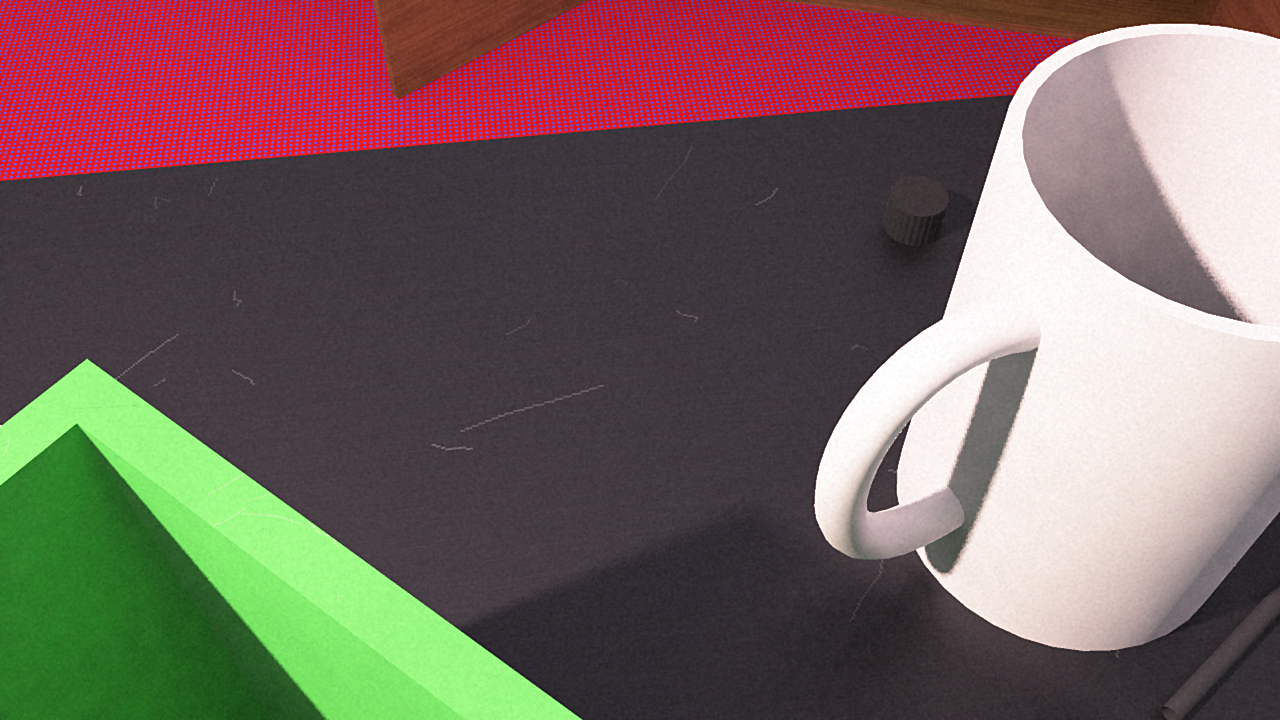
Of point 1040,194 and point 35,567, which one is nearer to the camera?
point 35,567

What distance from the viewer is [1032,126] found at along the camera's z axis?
0.746 feet

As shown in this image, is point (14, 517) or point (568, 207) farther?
point (568, 207)

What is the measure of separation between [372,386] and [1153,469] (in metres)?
0.19

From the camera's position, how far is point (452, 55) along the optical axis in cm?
178.1

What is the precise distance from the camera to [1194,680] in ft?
0.85

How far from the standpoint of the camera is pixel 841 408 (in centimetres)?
30.7

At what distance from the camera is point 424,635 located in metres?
0.14

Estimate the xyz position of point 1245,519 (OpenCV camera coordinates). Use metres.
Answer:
(0.114, 0.030, 0.225)

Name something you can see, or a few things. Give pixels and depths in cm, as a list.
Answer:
- mug (1103,372): 19.9 cm

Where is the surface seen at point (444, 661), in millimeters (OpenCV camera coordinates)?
(-23, 35, 139)

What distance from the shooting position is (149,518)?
0.570 feet

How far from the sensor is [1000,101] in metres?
0.38

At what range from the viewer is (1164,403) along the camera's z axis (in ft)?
0.65

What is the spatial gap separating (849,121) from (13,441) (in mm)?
276

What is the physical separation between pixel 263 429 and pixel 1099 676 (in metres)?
0.21

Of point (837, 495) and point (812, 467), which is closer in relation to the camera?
point (837, 495)

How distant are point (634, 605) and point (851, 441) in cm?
8.6
